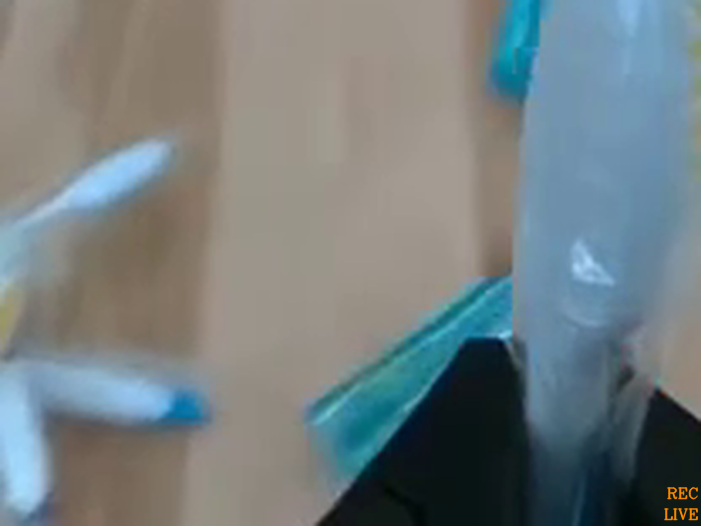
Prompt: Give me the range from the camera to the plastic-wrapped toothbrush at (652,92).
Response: 7.1cm, roughly.

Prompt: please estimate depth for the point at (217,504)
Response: 30.9cm or so.

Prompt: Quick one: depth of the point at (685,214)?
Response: Depth: 7.4cm.

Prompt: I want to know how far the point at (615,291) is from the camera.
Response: I'd estimate 7.6cm.

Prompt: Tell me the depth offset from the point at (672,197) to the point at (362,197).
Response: The point at (362,197) is 28.9cm farther back.

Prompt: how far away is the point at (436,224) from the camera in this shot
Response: Roughly 35.2cm from the viewpoint.

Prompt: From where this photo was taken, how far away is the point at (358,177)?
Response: Its depth is about 36.8cm.

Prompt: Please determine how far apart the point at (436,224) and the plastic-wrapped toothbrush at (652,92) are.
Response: Around 28.1cm, point to point.

